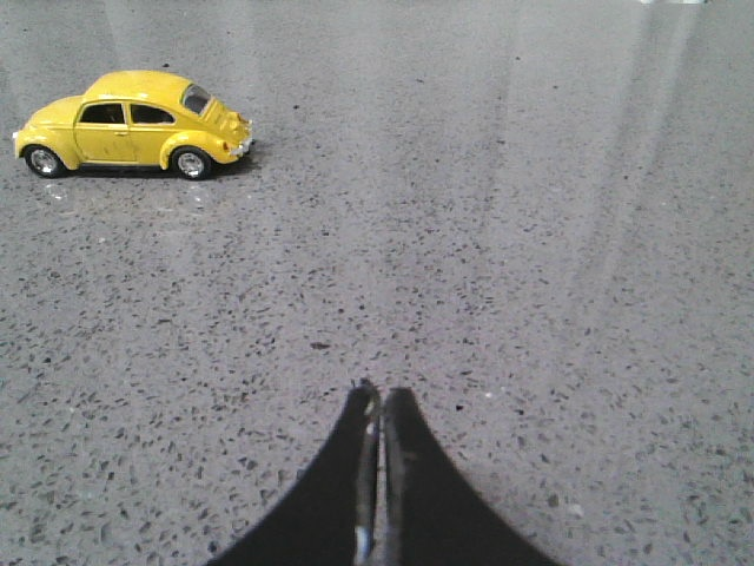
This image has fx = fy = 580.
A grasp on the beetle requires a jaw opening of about 47mm.
